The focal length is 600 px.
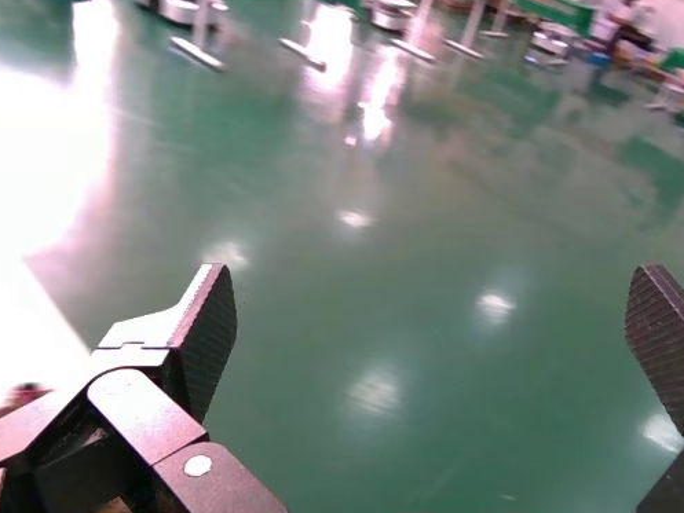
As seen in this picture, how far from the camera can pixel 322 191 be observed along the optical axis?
2.576 metres

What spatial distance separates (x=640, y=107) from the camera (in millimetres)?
4563

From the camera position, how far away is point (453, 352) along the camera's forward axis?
6.351 ft

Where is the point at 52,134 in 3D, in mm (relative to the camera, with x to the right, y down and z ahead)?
(-1130, -483, 2438)

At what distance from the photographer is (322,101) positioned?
3340 mm

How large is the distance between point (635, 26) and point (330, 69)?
10.776 ft

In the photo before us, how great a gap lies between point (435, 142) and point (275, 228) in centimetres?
132.8

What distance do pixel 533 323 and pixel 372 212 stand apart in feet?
2.677

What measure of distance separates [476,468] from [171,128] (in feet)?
6.345

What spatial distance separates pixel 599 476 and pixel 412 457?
543 mm

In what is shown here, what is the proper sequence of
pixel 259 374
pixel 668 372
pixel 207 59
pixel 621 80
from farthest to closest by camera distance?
pixel 621 80, pixel 207 59, pixel 259 374, pixel 668 372

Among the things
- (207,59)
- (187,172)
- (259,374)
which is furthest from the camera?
(207,59)

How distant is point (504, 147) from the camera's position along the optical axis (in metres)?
3.366

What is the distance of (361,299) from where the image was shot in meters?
2.071

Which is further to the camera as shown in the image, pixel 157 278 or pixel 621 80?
pixel 621 80

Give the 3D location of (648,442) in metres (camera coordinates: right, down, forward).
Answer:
(0.938, 0.569, 1.766)

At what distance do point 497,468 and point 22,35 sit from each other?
301.8cm

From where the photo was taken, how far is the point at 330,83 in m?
3.599

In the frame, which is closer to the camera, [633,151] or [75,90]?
[75,90]

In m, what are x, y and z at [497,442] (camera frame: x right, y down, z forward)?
(0.442, 0.526, 1.676)

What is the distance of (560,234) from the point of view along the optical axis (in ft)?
8.843

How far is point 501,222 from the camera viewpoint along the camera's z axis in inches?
105.71

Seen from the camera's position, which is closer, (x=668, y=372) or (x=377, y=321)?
(x=668, y=372)
